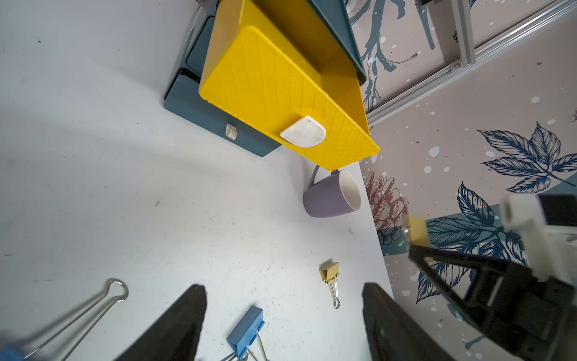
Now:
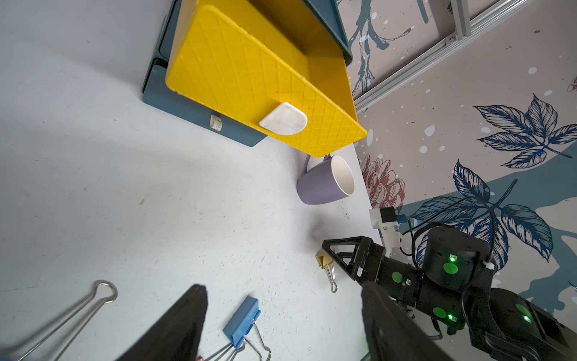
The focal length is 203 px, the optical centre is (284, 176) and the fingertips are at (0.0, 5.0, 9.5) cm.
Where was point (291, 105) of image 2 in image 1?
[312, 118]
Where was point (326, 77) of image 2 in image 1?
[340, 95]
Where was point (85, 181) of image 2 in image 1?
[107, 180]
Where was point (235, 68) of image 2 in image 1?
[265, 82]
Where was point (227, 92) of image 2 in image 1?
[254, 103]
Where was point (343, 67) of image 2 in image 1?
[357, 86]
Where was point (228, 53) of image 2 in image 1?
[261, 68]
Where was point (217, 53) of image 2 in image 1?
[251, 68]
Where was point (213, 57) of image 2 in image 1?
[247, 71]
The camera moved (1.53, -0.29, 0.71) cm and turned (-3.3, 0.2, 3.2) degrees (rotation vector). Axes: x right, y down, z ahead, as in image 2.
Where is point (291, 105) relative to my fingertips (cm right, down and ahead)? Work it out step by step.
In image 1: (312, 118)
Lens distortion: small
Without the rotation = (312, 118) rotated by (3.3, -0.2, -3.2) degrees = (308, 104)
Parallax in x = 308 - 291 = 17 px
Pixels from centre = 308 - 284 = 24 px
Depth = (focal length * move right - pixels from centre * move ahead) / parallax = (203 * 1.53 - 24 * 0.71) / 17 = (310.59 - 17.04) / 17 = 293.55 / 17 = 17.3 cm
Right of the camera ~ 0.5 cm
Down from the camera ~ -5.7 cm
From the fingertips = (right, down, depth) - fingertips = (0.5, -5.7, 17.3) - (0.0, 5.0, 9.5) = (0.5, -10.7, 7.8) cm
Would the fingertips close on that exact spot? no
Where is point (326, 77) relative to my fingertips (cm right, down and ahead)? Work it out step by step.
In image 1: (340, 95)
Lens distortion: small
Without the rotation = (340, 95) rotated by (3.3, -0.2, -3.2) degrees = (336, 78)
Parallax in x = 336 - 326 = 10 px
Pixels from centre = 336 - 284 = 52 px
Depth = (focal length * move right - pixels from centre * move ahead) / parallax = (203 * 1.53 - 52 * 0.71) / 10 = (310.59 - 36.92) / 10 = 273.67 / 10 = 27.4 cm
Right of the camera ~ 5.6 cm
Down from the camera ~ -12.5 cm
From the fingertips = (right, down, depth) - fingertips = (5.6, -12.5, 27.4) - (0.0, 5.0, 9.5) = (5.6, -17.5, 17.9) cm
Would the fingertips close on that exact spot? no
